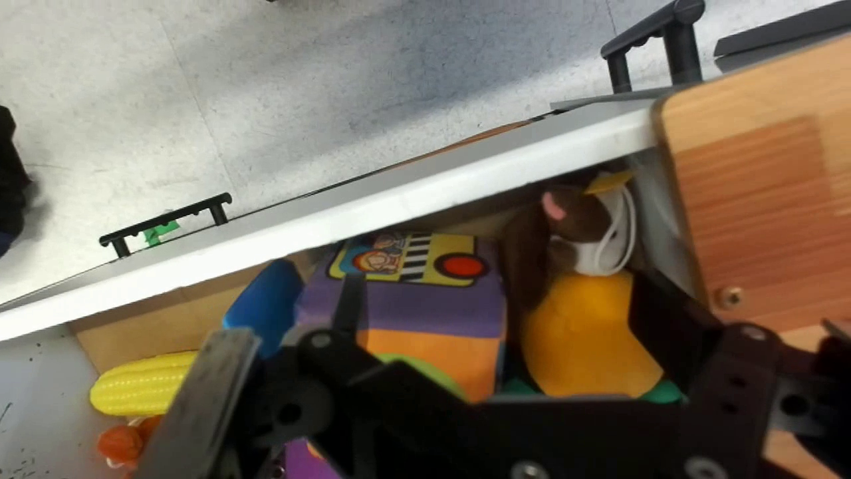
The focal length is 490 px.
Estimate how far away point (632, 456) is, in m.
0.081
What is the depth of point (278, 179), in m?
0.780
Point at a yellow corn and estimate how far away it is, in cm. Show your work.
Pixel: (134, 390)
Edges: (141, 360), (148, 415)
Size in the image = √((148 − 141)² + (415 − 360)²) = 55 px
Actual size ≈ 3.1 cm
Distance from the camera = focal length × actual size ÷ size in the image = 490 × 3.1 ÷ 55 = 27.6 cm
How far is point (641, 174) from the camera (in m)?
0.178
